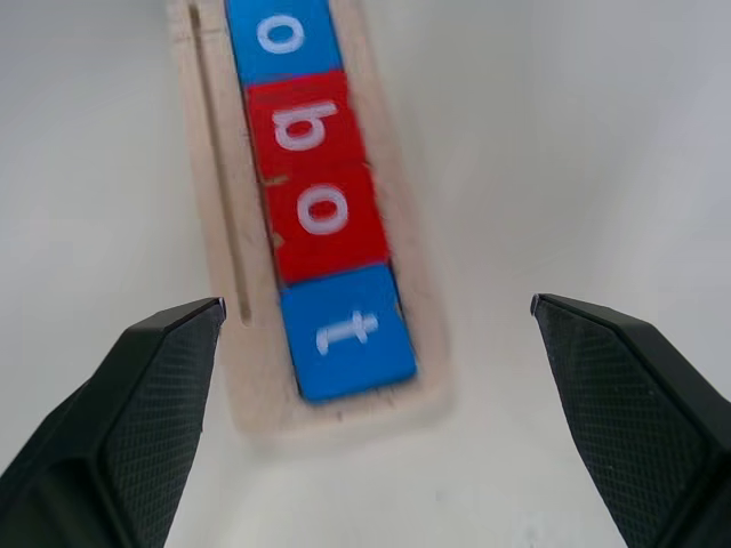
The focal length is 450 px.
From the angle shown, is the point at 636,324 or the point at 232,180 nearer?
the point at 636,324

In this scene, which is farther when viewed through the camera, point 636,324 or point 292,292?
point 292,292

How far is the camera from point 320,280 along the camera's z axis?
131 millimetres

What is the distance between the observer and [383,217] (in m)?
0.138

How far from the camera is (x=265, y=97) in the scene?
0.477ft

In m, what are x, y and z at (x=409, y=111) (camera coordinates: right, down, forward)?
(0.016, -0.053, 0.147)

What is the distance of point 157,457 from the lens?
68 millimetres

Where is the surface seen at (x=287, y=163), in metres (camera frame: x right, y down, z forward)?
(-0.022, -0.034, 0.140)

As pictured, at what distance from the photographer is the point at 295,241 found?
0.441ft

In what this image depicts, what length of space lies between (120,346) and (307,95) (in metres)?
0.104

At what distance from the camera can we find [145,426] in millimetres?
65

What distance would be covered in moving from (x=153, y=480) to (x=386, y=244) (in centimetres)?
8.7

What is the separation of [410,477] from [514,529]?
1.18 inches

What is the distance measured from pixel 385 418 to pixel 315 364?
0.025 metres

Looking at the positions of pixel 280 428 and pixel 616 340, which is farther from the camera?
pixel 280 428

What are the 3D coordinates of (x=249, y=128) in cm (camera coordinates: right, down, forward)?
(-3.6, -4.7, 14.6)

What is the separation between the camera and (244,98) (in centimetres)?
14.7

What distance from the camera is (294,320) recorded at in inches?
5.02

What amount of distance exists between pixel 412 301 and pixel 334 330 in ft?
0.083

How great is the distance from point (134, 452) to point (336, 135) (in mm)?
108

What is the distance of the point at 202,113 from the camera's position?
146 mm
